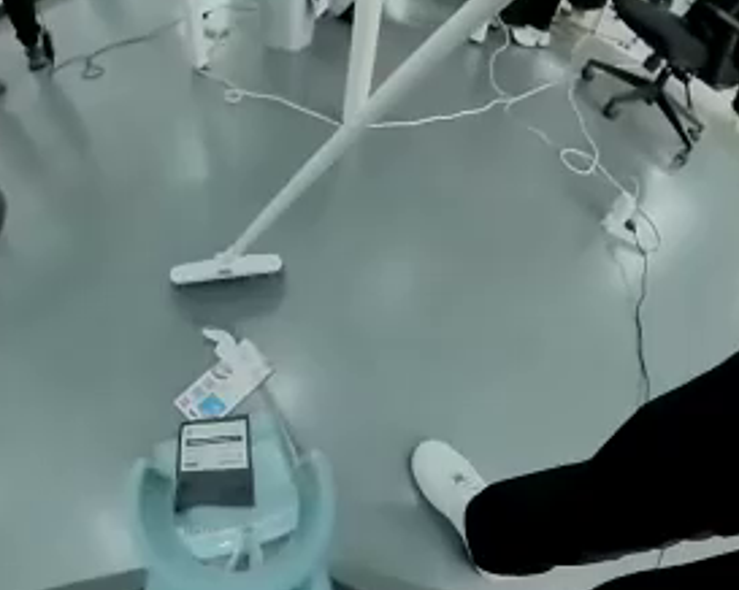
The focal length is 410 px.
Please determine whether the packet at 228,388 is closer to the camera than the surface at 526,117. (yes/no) yes
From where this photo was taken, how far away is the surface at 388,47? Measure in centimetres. 175 centimeters
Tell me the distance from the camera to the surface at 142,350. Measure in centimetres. 76 centimeters
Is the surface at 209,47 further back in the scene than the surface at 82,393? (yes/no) yes
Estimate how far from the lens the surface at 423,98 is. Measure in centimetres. 151 centimeters
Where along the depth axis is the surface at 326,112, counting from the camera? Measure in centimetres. 136 centimeters
